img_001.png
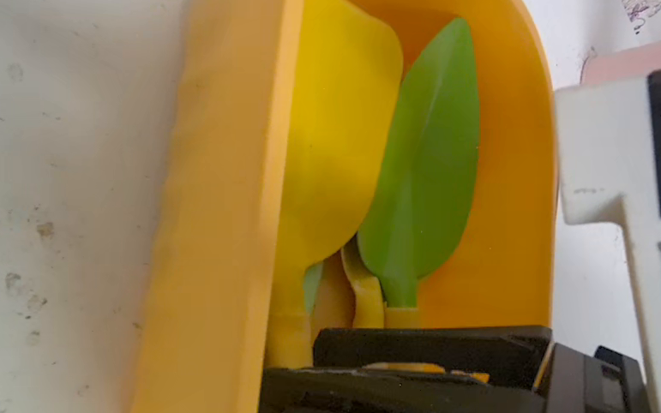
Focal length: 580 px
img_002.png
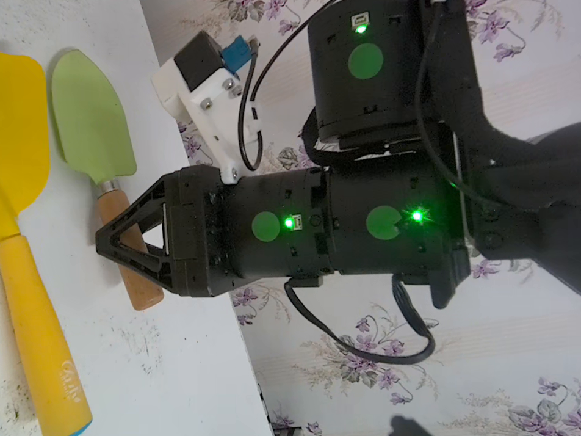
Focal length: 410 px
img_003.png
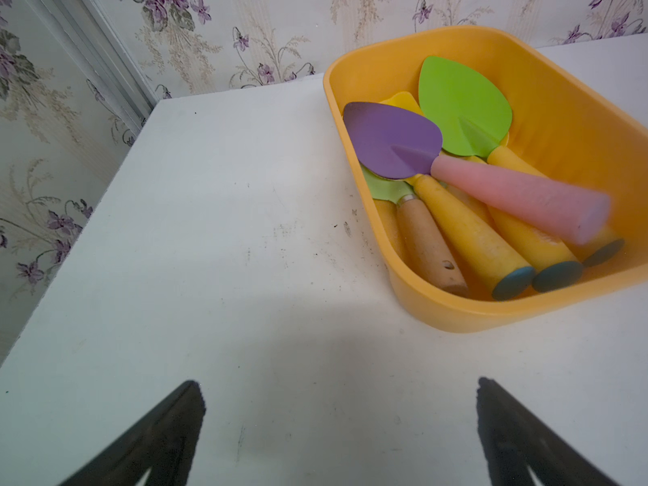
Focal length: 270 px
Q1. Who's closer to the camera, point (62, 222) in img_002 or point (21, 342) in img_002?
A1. Point (21, 342) in img_002

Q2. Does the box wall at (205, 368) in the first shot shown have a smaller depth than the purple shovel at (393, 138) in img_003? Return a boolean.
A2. True

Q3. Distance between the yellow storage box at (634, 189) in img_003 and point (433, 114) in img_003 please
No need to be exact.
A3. Roughly 0.15 metres

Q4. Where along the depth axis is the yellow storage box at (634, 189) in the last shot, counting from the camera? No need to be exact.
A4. Roughly 0.14 metres

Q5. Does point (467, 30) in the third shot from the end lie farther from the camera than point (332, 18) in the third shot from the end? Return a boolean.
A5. True

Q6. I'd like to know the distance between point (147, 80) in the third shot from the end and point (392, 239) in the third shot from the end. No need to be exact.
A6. Roughly 0.11 metres

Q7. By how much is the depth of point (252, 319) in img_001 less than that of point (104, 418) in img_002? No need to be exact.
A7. 0.13 metres

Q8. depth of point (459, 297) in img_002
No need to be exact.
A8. Roughly 0.53 metres

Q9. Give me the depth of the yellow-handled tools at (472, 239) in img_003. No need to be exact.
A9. Roughly 0.15 metres

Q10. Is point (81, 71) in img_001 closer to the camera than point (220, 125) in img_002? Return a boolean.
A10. True

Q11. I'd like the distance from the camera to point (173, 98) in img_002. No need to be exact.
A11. Roughly 0.25 metres

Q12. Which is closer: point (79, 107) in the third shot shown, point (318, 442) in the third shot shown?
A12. Point (318, 442) in the third shot shown

